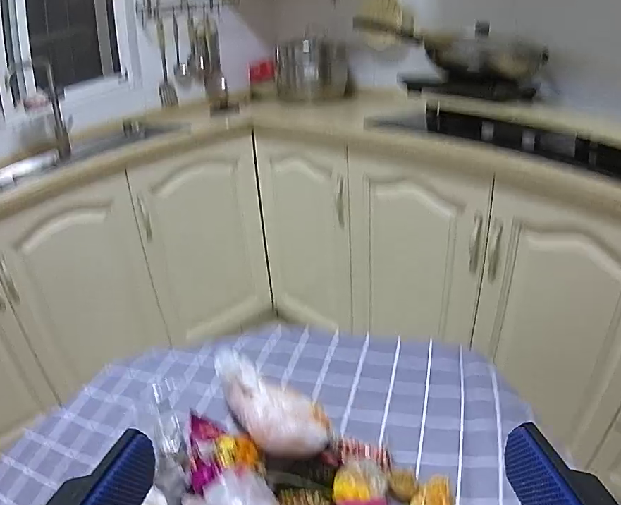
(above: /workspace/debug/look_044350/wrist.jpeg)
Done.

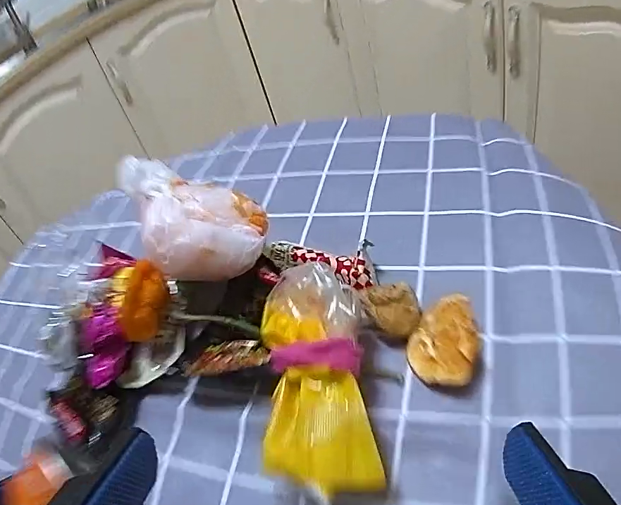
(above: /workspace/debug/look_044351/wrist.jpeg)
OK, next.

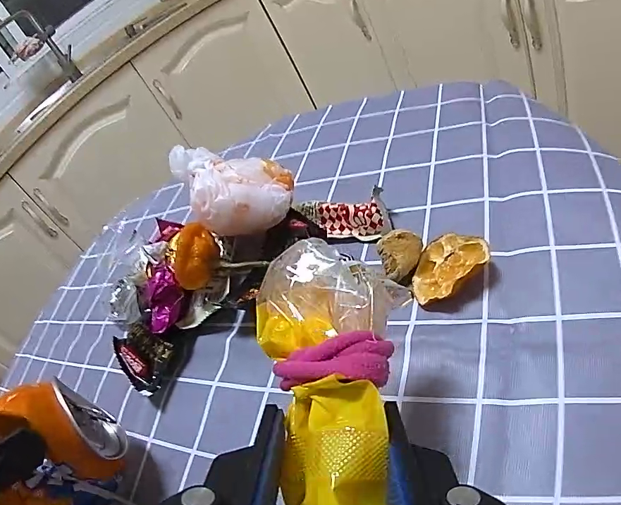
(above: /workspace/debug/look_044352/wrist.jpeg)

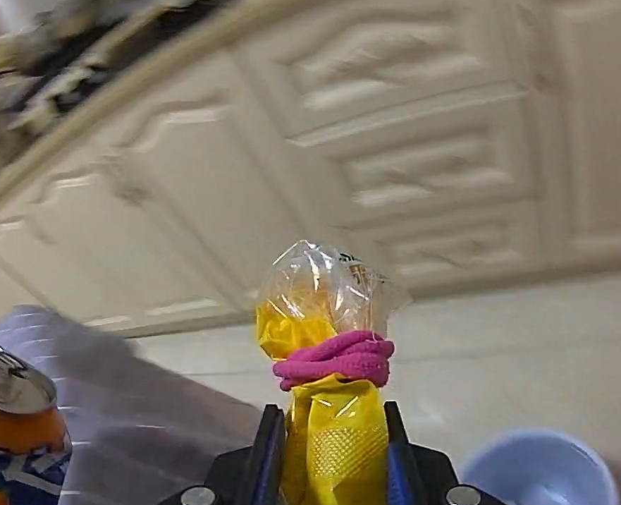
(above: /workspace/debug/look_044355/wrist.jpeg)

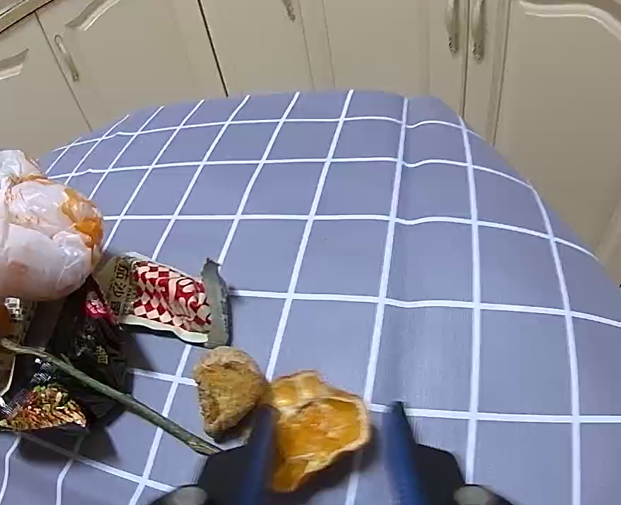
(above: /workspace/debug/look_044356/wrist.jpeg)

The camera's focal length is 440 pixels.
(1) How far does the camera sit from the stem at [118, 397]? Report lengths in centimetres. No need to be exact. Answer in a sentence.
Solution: The distance between the camera and the stem at [118, 397] comes out to 13 centimeters.
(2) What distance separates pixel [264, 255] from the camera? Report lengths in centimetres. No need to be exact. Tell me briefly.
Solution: Pixel [264, 255] is at a depth of 17 centimeters.
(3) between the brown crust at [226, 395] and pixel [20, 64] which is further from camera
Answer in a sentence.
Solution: Of the brown crust at [226, 395] and pixel [20, 64], the more distant from the viewpoint is pixel [20, 64].
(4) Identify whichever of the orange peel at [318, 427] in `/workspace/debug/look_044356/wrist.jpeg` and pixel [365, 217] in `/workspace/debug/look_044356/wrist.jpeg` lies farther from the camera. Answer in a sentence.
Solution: Ranking the orange peel at [318, 427] in `/workspace/debug/look_044356/wrist.jpeg` and pixel [365, 217] in `/workspace/debug/look_044356/wrist.jpeg` by depth, the farther comes out as pixel [365, 217] in `/workspace/debug/look_044356/wrist.jpeg`.
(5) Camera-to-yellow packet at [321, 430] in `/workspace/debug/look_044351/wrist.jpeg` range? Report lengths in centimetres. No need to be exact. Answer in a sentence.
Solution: The yellow packet at [321, 430] in `/workspace/debug/look_044351/wrist.jpeg` is at a depth of 13 centimeters.
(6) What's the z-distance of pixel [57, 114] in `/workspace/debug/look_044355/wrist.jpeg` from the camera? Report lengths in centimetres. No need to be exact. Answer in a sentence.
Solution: From the look of it, pixel [57, 114] in `/workspace/debug/look_044355/wrist.jpeg` is 101 centimeters from the camera.
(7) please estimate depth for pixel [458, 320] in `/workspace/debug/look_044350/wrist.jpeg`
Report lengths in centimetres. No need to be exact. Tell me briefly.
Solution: The camera is separated from pixel [458, 320] in `/workspace/debug/look_044350/wrist.jpeg` by 102 centimeters.
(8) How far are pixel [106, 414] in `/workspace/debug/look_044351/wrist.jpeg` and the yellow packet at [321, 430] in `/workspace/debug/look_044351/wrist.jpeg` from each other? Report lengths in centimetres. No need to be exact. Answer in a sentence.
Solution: distance from pixel [106, 414] in `/workspace/debug/look_044351/wrist.jpeg` to the yellow packet at [321, 430] in `/workspace/debug/look_044351/wrist.jpeg` is roughly 12 centimeters
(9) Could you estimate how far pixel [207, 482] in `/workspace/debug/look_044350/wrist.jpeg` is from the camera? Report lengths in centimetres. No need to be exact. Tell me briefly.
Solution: Pixel [207, 482] in `/workspace/debug/look_044350/wrist.jpeg` lies at roughly 27 centimeters from the camera.
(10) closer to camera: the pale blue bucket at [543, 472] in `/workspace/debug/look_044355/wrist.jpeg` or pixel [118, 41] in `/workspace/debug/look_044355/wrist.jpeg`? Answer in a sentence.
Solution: Of the pale blue bucket at [543, 472] in `/workspace/debug/look_044355/wrist.jpeg` and pixel [118, 41] in `/workspace/debug/look_044355/wrist.jpeg`, the camera is closer to the pale blue bucket at [543, 472] in `/workspace/debug/look_044355/wrist.jpeg`.
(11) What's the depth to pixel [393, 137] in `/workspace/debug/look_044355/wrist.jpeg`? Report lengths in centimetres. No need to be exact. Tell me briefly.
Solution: Pixel [393, 137] in `/workspace/debug/look_044355/wrist.jpeg` is at a depth of 72 centimeters.
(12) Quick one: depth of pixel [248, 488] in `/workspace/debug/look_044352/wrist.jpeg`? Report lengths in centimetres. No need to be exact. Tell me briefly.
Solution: The depth of pixel [248, 488] in `/workspace/debug/look_044352/wrist.jpeg` is 8 centimeters.
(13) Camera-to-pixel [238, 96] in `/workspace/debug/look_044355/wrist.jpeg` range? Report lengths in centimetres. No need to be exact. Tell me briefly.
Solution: Pixel [238, 96] in `/workspace/debug/look_044355/wrist.jpeg` sits 71 centimeters from the camera.
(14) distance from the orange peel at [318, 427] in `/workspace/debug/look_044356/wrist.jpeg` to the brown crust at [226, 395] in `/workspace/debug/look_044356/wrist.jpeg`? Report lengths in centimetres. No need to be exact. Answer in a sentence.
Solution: A straight line from the orange peel at [318, 427] in `/workspace/debug/look_044356/wrist.jpeg` to the brown crust at [226, 395] in `/workspace/debug/look_044356/wrist.jpeg` would be 3 centimeters long.
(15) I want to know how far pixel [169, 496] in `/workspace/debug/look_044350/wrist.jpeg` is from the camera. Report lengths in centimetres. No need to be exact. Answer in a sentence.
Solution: In camera coordinates, pixel [169, 496] in `/workspace/debug/look_044350/wrist.jpeg` has a depth of 28 centimeters.
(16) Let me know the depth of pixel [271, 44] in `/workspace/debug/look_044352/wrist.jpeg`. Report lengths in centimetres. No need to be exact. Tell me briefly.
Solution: Pixel [271, 44] in `/workspace/debug/look_044352/wrist.jpeg` appears at a camera distance of 126 centimeters.
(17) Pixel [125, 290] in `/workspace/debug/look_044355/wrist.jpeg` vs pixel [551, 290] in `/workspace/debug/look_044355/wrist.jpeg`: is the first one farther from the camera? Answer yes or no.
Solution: yes
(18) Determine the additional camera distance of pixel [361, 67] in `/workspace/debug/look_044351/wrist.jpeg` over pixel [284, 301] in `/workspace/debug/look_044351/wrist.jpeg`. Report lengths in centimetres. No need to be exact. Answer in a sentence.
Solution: The offset in depth of pixel [361, 67] in `/workspace/debug/look_044351/wrist.jpeg` relative to pixel [284, 301] in `/workspace/debug/look_044351/wrist.jpeg` is 82 centimeters.
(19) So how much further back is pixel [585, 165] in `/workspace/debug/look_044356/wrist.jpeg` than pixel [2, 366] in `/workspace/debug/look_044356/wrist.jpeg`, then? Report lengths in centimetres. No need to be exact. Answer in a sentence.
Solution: How much farther pixel [585, 165] in `/workspace/debug/look_044356/wrist.jpeg` is than pixel [2, 366] in `/workspace/debug/look_044356/wrist.jpeg` from the camera: 48 centimeters.
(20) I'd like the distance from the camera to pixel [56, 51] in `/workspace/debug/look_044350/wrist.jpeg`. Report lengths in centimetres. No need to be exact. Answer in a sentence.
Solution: The z-distance from the camera to pixel [56, 51] in `/workspace/debug/look_044350/wrist.jpeg` is 141 centimeters.
